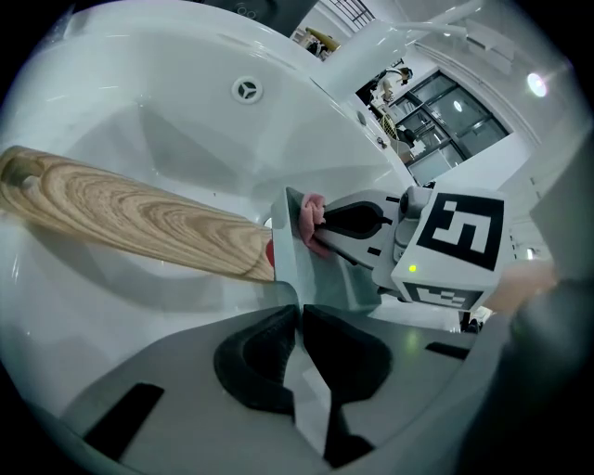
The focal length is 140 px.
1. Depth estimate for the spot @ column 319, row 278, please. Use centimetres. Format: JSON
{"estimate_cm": 18}
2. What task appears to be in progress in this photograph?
Cleaning a wooden-handled utensil
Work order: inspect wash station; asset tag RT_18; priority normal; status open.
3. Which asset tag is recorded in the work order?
RT_18
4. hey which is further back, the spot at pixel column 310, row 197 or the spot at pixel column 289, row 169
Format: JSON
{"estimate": "spot at pixel column 289, row 169"}
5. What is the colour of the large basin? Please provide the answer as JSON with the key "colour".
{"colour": "white"}
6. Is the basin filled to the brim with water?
No, it is not.
